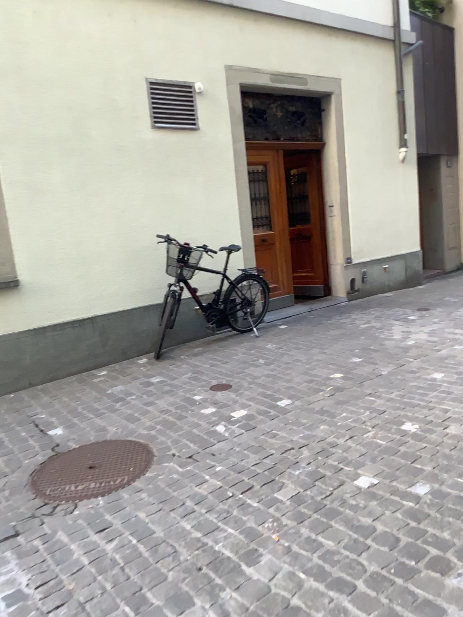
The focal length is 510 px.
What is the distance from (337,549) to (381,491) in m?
0.47

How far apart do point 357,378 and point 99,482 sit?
2.15m

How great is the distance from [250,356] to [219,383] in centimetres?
72

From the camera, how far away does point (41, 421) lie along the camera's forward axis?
12.4 feet

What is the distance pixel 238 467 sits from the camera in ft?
9.19

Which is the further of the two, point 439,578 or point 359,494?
point 359,494

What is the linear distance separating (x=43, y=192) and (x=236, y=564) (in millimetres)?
3801

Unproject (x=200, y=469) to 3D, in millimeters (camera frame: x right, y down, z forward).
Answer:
(-167, 931, 2836)

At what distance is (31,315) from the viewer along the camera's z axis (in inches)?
185

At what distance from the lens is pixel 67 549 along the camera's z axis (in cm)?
226

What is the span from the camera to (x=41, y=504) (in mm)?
2701

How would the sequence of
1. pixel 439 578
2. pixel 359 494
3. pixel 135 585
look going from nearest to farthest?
pixel 439 578, pixel 135 585, pixel 359 494

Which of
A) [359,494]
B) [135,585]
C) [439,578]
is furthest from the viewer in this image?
[359,494]

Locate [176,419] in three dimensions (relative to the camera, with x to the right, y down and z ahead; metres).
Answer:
(-0.38, 0.83, 3.62)

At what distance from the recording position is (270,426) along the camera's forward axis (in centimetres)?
332

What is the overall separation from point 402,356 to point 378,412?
128cm

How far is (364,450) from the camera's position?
2.80 meters

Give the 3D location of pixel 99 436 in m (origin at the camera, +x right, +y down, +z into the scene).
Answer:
(-0.89, 0.91, 3.46)

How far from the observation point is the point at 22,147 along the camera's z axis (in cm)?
460

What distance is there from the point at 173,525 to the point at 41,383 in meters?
2.82

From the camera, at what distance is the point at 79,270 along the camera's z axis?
4.98 metres

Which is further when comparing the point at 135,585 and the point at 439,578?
the point at 135,585
